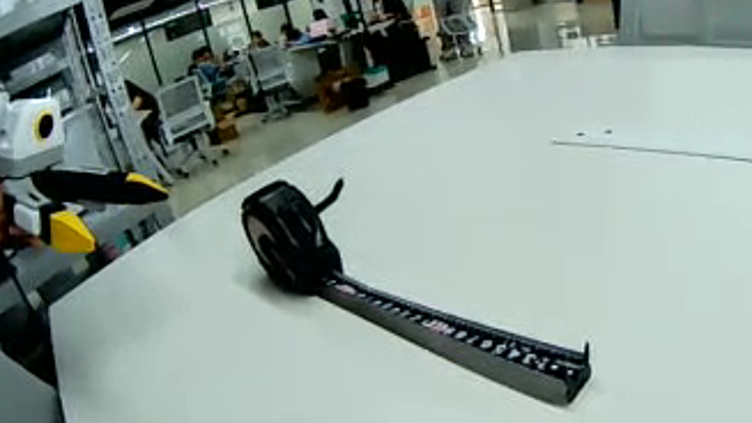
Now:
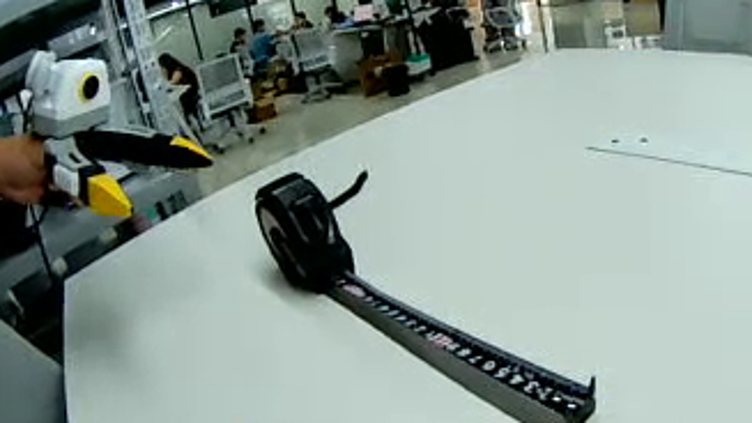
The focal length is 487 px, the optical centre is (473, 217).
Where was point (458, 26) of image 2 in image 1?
[414, 36]
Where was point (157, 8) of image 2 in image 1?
[116, 33]
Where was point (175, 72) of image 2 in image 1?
[136, 98]
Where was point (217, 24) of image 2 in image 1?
[173, 47]
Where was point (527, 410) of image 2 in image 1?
[527, 380]
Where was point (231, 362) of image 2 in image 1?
[230, 367]
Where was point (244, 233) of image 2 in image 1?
[227, 246]
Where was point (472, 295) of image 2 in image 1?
[460, 284]
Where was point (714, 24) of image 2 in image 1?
[669, 18]
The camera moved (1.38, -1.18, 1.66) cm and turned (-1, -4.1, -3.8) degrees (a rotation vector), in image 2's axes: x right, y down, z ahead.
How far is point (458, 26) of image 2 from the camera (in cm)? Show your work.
Same point in image 1: (414, 36)
Lens distortion: too large to triangulate
Depth by eye ≈ 492.5 cm
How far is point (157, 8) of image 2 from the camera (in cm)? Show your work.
Same point in image 1: (116, 33)
Lens distortion: too large to triangulate
Depth by eye ≈ 469.8 cm
